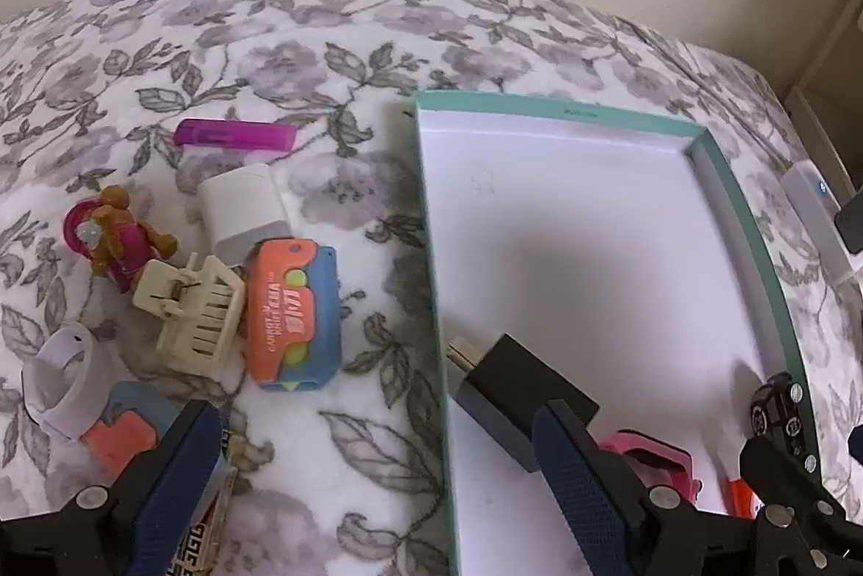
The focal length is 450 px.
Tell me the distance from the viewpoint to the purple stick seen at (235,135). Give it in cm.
25.8 centimetres.
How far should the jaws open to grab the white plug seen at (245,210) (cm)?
4.0 centimetres.
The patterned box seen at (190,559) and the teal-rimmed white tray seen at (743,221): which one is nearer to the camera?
The patterned box.
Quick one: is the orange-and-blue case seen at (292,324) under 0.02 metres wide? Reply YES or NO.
NO.
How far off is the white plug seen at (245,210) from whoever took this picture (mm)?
213 millimetres.
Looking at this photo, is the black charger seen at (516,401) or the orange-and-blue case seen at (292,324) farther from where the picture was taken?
The orange-and-blue case.
